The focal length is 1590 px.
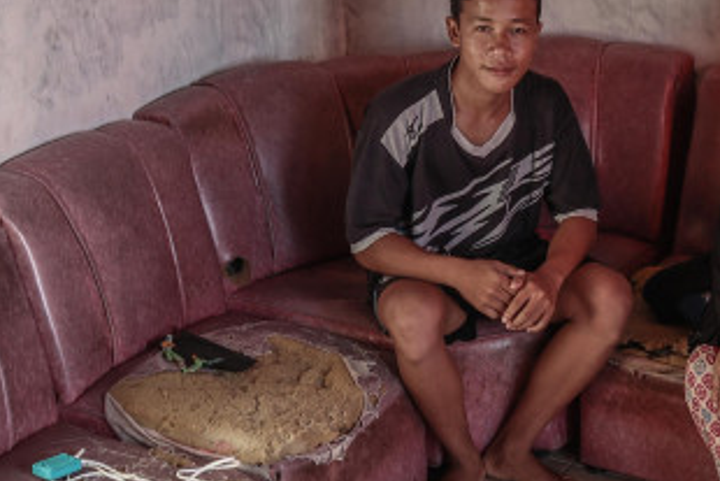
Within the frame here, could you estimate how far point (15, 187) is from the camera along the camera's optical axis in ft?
11.6

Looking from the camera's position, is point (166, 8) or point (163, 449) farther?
point (166, 8)

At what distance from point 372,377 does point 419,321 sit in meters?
0.16

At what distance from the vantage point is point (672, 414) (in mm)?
3694

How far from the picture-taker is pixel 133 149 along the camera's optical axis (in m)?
3.79

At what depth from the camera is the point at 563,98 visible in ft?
12.6

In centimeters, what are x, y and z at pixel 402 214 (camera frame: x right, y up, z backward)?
(10, 6, -378)

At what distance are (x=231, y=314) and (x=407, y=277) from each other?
51cm

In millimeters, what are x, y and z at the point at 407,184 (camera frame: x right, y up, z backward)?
(112, 130, -3732)

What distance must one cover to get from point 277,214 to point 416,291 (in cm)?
67

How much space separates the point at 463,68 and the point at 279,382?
848 mm

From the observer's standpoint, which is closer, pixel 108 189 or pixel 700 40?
pixel 108 189

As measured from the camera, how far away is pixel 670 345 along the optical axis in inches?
149

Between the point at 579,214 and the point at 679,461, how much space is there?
0.64 m

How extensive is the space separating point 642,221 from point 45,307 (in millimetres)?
1648

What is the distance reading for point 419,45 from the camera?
15.9ft

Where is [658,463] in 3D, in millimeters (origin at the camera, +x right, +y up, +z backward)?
(717, -538, -3776)

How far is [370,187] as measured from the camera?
3.68 metres

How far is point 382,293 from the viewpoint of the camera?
3.66m

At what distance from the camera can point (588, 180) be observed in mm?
3819
